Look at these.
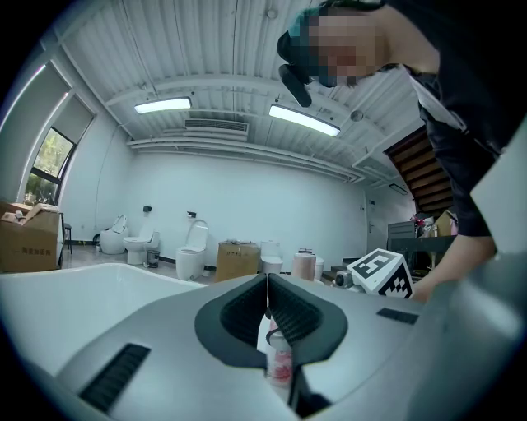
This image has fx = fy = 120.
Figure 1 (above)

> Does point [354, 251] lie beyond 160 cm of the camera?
yes
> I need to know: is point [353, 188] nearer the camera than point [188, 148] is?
no
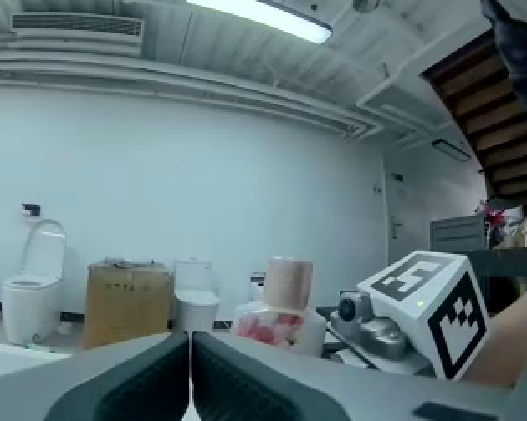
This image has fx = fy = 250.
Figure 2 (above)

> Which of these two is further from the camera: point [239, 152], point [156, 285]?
point [239, 152]
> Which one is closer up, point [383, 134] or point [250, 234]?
point [250, 234]
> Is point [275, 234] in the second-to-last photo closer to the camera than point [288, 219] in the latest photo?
yes
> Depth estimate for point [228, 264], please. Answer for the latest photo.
roughly 288 cm
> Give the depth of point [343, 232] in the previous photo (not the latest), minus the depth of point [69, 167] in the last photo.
96 cm
